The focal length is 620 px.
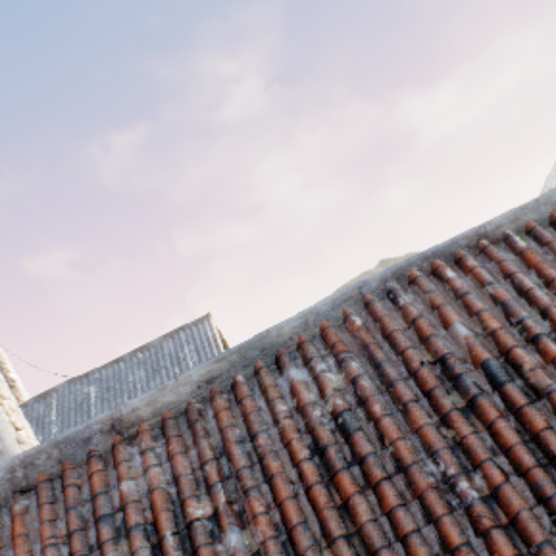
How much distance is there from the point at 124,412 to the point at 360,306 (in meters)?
2.00

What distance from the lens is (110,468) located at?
14.8 feet

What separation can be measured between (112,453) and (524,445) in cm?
296

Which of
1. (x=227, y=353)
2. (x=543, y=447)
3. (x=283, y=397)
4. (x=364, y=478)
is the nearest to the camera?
(x=543, y=447)

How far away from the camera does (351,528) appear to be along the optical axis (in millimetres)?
3566

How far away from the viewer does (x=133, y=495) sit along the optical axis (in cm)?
422

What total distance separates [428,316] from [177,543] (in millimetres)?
2376

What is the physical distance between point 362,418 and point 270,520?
3.01ft

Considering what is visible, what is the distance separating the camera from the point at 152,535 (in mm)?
3980

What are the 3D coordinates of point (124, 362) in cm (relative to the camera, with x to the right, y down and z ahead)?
(-431, 251, 1767)

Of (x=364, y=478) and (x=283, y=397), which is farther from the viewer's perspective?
(x=283, y=397)

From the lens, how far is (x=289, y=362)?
4.62m

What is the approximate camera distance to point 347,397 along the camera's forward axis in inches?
167

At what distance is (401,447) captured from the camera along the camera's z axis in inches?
149

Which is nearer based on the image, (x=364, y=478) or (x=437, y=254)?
(x=364, y=478)

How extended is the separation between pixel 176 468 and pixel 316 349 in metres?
1.35

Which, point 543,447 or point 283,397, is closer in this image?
point 543,447

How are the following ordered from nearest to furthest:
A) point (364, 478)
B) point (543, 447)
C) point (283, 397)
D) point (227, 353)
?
point (543, 447) < point (364, 478) < point (283, 397) < point (227, 353)

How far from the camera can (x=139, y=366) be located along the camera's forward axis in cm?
1713

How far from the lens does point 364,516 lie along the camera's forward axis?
3544 millimetres

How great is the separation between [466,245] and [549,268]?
0.67 meters

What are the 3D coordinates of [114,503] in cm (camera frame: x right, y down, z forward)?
(-115, 161, 427)

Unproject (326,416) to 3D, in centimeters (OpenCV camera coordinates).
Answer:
(34, 98, 420)
